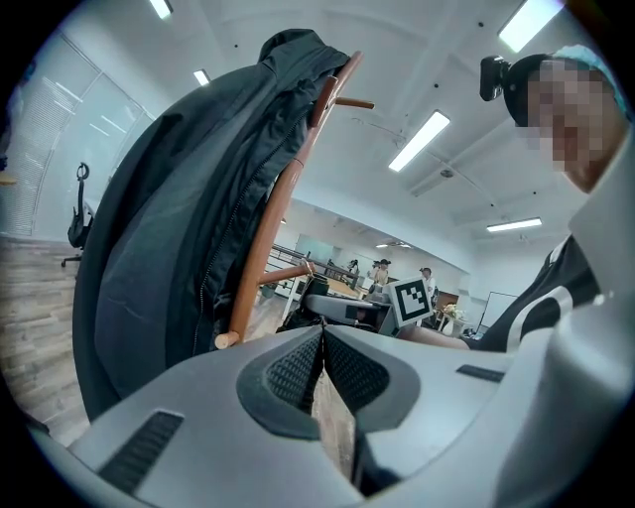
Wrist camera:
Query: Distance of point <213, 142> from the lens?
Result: ~9.9 cm
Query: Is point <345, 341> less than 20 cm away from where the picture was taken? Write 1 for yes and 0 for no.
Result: 1
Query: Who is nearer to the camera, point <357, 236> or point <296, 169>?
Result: Point <296, 169>
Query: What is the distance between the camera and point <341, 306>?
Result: ~20.6 cm
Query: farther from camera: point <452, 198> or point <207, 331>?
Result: Point <452, 198>
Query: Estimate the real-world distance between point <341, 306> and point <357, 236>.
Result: ~422.3 cm
